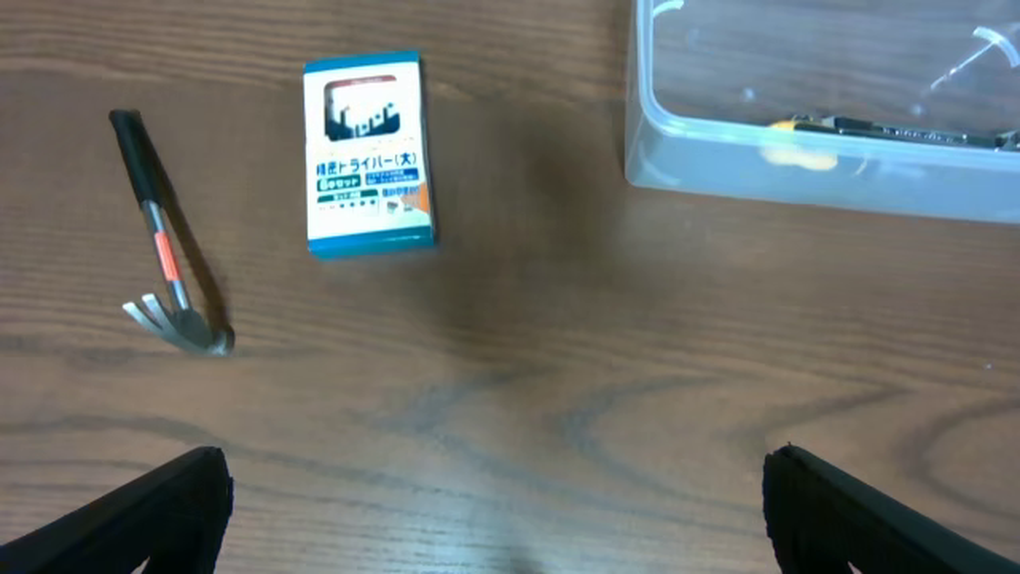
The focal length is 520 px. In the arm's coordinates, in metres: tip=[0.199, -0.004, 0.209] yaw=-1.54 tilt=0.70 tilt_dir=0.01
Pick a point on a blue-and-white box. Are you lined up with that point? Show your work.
Blue-and-white box: pixel (367, 160)
Spot straight below the gripper: (504, 434)
Error right in the picture ≈ -0.088 m
Error up in the picture ≈ 0.166 m
Picture right, in the arm's axes = (cos(yaw), sin(yaw)) = (cos(-1.54), sin(-1.54)) = (0.031, -1.000)
Picture up, in the arm's axes = (-sin(yaw), cos(yaw)) = (1.000, 0.031)
Move = error right · picture right + error up · picture up = -0.088 · (0.031, -1.000) + 0.166 · (1.000, 0.031) = (0.163, 0.093) m
New position = tip + move = (0.199, -0.004) + (0.163, 0.093) = (0.362, 0.089) m
Distance to move = √(0.163² + 0.093²) = 0.188 m
Lined up (within 0.02 m)? 0.188 ≥ 0.02, so no
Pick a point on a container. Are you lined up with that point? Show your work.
Container: pixel (741, 64)
Spot straight below the gripper: (504, 434)
Error right in the picture ≈ 0.167 m
Error up in the picture ≈ 0.256 m
Picture right, in the arm's axes = (cos(yaw), sin(yaw)) = (cos(-1.54), sin(-1.54)) = (0.031, -1.000)
Picture up, in the arm's axes = (-sin(yaw), cos(yaw)) = (1.000, 0.031)
Move = error right · picture right + error up · picture up = 0.167 · (0.031, -1.000) + 0.256 · (1.000, 0.031) = (0.261, -0.159) m
New position = tip + move = (0.199, -0.004) + (0.261, -0.159) = (0.460, -0.163) m
Distance to move = √(0.261² + (-0.159)²) = 0.306 m
Lined up (within 0.02 m)? 0.306 ≥ 0.02, so no
